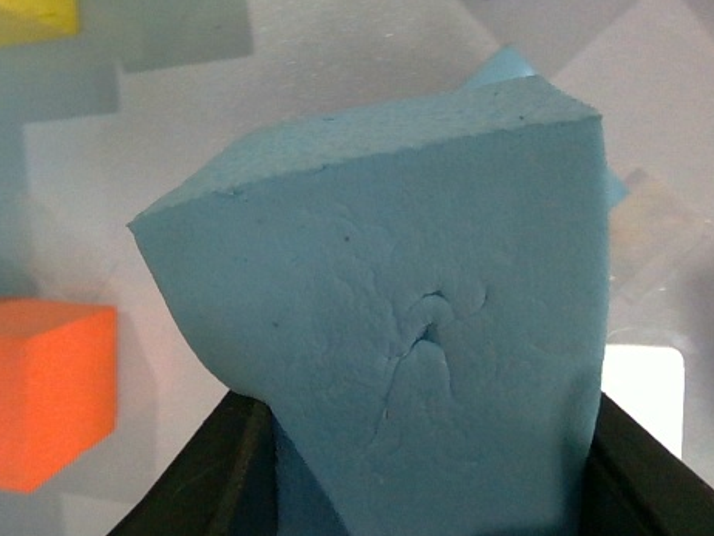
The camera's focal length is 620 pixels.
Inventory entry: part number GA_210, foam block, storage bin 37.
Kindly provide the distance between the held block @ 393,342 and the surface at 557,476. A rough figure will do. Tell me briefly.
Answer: About 0.03 metres, straight-line.
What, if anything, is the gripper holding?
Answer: The gripper is holding a blue block with a creased surface.
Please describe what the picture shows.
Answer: The picture shows a creased blue block between two dark gripper fingers above a pale grey surface, with an orange block at the left, part of a yellow object at the upper left, and a white object with rounded corners at the lower right.
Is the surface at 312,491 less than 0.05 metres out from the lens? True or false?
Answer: False
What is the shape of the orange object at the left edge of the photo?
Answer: The visible part of the orange object is block-shaped, with flat faces and straight edges.
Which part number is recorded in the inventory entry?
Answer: GA_210
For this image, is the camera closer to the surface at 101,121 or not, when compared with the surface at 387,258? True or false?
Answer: False
